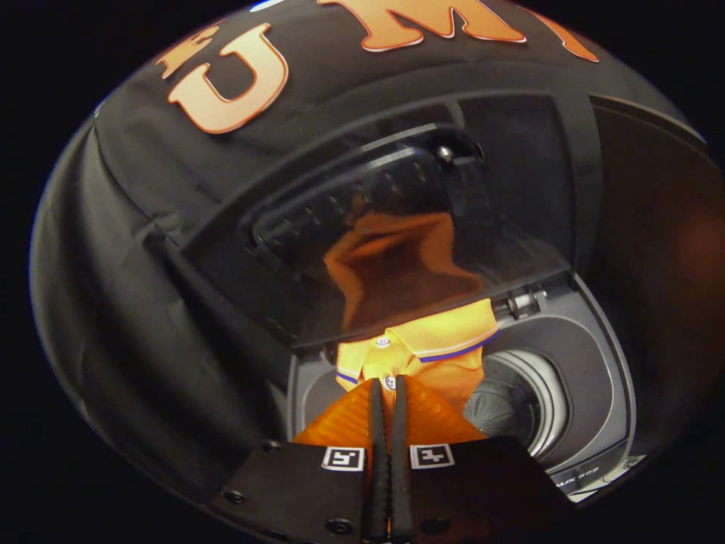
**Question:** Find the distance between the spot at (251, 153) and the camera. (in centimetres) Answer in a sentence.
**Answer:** From the lens, the spot at (251, 153) is about 45.6 cm away.

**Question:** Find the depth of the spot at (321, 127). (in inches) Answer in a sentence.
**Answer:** Relative to the camera, the spot at (321, 127) sits at a depth of 16.2 in.

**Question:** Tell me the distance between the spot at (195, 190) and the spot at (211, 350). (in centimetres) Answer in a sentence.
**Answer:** The vector from the spot at (195, 190) to the spot at (211, 350) has a length of 49.7 cm.

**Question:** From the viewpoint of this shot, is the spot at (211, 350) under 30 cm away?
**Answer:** No.

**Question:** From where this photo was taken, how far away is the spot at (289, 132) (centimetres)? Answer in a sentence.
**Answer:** The estimated depth of the spot at (289, 132) from the camera is 42.0 cm.

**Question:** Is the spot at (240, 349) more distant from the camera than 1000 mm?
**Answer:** No.

